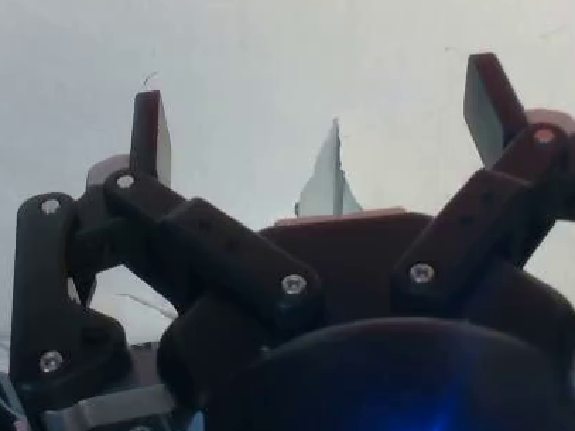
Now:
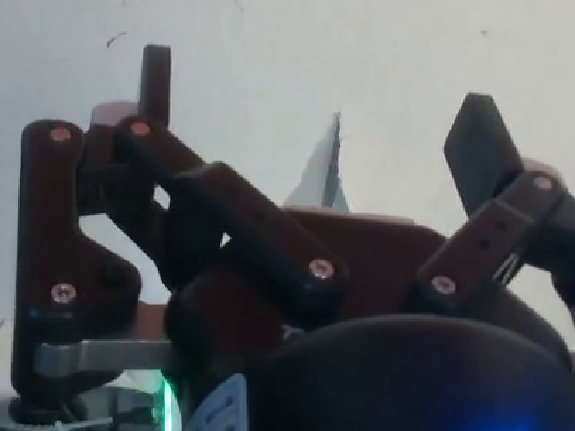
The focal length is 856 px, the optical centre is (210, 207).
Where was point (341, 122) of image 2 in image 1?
[339, 125]
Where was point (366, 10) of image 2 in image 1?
[346, 40]
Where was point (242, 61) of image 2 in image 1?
[251, 86]
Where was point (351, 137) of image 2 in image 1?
[349, 137]
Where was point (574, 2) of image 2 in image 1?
[519, 19]
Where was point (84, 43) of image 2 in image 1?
[126, 82]
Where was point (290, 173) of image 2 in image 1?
[304, 167]
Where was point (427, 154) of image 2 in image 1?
[416, 145]
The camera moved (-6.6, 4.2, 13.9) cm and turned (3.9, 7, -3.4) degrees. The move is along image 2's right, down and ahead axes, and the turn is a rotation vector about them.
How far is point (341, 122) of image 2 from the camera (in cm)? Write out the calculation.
In image 1: (339, 125)
Lens distortion: small
Corrected for the turn = (339, 125) rotated by (-3.9, -7, 3.4) degrees = (236, 189)
Parallax in x = 236 - 341 = -105 px
Pixels from centre = 236 - 210 = 26 px
Depth = (focal length * move right - pixels from centre * move ahead) / parallax = (856 * (-6.6) - 26 * 13.9) / (-105) = (-5649.6 - 361.4) / (-105) = -6011 / (-105) = 57.2 cm
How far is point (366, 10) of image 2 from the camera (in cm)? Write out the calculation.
In image 1: (346, 40)
Lens distortion: small
Corrected for the turn = (346, 40) rotated by (-3.9, -7, 3.4) degrees = (247, 107)
Parallax in x = 247 - 366 = -119 px
Pixels from centre = 247 - 210 = 37 px
Depth = (focal length * move right - pixels from centre * move ahead) / parallax = (856 * (-6.6) - 37 * 13.9) / (-119) = (-5649.6 - 514.3) / (-119) = -6163.9 / (-119) = 51.8 cm
